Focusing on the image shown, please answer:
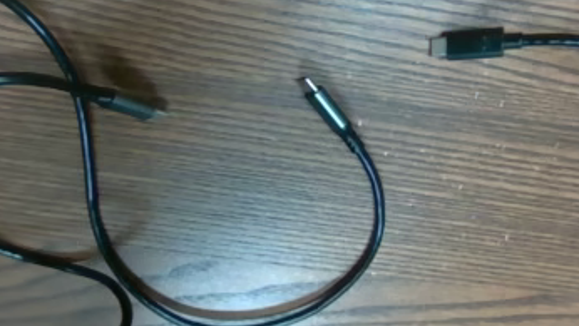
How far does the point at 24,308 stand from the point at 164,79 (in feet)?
0.476

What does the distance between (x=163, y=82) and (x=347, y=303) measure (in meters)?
0.146

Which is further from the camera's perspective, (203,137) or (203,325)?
(203,325)

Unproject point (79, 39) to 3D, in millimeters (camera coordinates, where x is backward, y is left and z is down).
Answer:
(-234, 90, -53)

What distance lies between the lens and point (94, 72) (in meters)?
0.239

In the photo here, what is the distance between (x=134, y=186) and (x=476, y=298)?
18.5 cm

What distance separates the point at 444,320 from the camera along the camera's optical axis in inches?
11.44

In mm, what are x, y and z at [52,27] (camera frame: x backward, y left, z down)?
(-231, 101, -58)

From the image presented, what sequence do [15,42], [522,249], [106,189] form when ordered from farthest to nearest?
[522,249] → [106,189] → [15,42]

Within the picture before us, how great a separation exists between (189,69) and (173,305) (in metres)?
0.123

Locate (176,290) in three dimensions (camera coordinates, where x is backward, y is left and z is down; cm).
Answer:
(-27.6, 5.9, 6.6)

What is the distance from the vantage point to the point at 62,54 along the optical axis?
229 millimetres

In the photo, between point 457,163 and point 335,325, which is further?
point 335,325

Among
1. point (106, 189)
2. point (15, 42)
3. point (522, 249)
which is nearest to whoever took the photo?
point (15, 42)

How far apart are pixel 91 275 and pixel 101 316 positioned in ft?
0.090

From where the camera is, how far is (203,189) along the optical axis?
25.9cm

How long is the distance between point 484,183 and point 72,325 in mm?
223

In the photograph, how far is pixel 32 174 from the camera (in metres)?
0.251

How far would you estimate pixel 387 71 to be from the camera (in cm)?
24.6

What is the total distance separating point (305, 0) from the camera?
0.235 meters

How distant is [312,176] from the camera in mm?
260

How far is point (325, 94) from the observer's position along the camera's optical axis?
9.50 inches

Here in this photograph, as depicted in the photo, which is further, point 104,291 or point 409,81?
point 104,291
